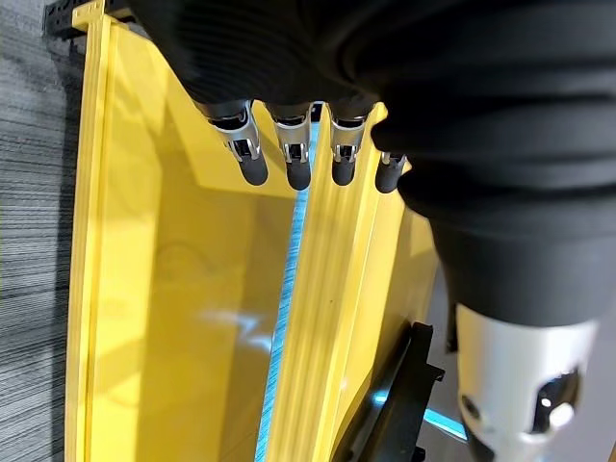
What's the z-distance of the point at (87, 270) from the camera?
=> I'd estimate 12.8 in.
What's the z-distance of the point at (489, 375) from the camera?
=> I'd estimate 2.6 in.
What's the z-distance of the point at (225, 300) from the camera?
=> I'd estimate 20.4 in.
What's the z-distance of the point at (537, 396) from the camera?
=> I'd estimate 2.4 in.
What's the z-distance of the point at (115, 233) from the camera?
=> I'd estimate 13.5 in.
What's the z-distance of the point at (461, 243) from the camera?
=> I'd estimate 2.3 in.
